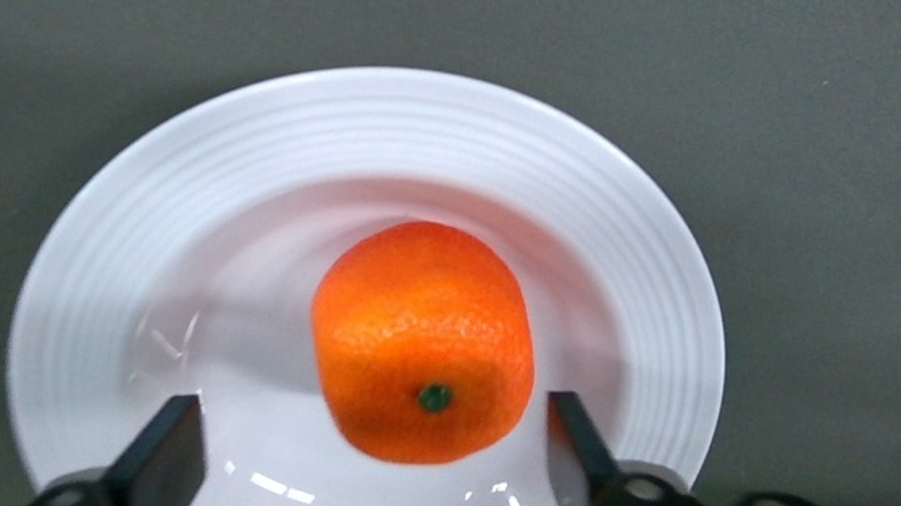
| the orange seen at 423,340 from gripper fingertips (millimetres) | 31 |
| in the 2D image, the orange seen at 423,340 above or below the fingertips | above |
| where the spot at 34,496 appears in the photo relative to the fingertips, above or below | below |
